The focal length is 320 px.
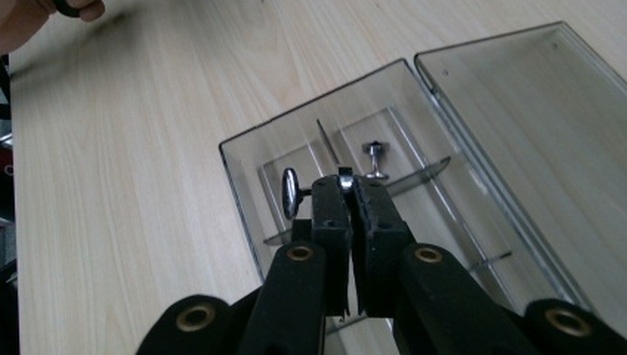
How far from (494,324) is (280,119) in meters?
0.162

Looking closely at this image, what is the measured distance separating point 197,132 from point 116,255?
10.9cm

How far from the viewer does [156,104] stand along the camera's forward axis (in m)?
0.274

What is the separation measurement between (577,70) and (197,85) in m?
0.280

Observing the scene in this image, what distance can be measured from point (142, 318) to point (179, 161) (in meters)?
0.113

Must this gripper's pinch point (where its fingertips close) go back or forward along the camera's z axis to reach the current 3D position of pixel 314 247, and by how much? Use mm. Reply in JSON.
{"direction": "back", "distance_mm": 41}

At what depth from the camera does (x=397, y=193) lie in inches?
8.16

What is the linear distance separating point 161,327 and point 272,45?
25.7 cm

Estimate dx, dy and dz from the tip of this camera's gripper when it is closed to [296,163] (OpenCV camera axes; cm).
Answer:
(-2.1, -1.6, 11.7)

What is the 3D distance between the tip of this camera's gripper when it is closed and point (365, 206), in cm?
2.8

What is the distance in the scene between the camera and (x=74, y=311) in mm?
225

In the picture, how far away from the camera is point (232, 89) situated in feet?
0.865

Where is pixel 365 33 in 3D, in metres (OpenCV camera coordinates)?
(0.042, -0.115, 0.256)

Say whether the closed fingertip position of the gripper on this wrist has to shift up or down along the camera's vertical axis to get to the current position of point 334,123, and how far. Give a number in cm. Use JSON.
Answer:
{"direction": "up", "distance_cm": 4.4}

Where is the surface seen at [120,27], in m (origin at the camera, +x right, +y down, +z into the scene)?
(-0.192, -0.149, 0.318)

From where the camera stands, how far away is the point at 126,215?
0.243m

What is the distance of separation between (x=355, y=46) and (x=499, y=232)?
0.169 meters

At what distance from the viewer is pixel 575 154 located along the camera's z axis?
7.67 inches

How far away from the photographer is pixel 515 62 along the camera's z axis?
0.222 m

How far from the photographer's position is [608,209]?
182mm

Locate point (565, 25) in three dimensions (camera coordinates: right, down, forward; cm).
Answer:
(17.5, -10.5, 22.1)

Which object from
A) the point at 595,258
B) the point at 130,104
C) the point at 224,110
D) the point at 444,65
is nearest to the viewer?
the point at 595,258

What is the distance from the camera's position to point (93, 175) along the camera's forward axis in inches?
10.30

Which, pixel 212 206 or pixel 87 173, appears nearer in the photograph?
pixel 212 206

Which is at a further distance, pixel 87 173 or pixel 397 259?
pixel 87 173

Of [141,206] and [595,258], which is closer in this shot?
[595,258]

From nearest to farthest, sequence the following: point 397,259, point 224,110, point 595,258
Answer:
point 397,259
point 595,258
point 224,110
